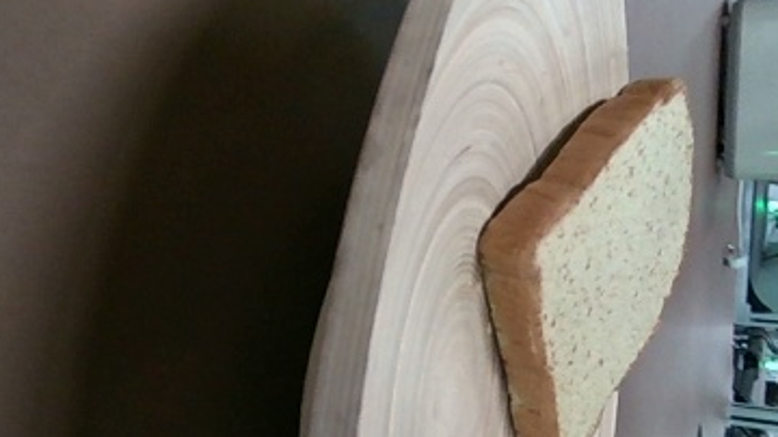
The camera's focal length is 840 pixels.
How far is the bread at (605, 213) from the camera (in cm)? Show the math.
Physical span ≈ 13.0 cm
Opposite edges: (506, 391), (678, 83)
Apparent span = √((678 − 506)² + (391 − 83)²) = 353 px
Distance from the camera = focal length × physical span / apparent span = 840 × 13.0 / 353 = 30.9 cm
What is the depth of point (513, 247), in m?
0.241
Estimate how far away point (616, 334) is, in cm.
31.8
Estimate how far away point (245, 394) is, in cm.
18.6
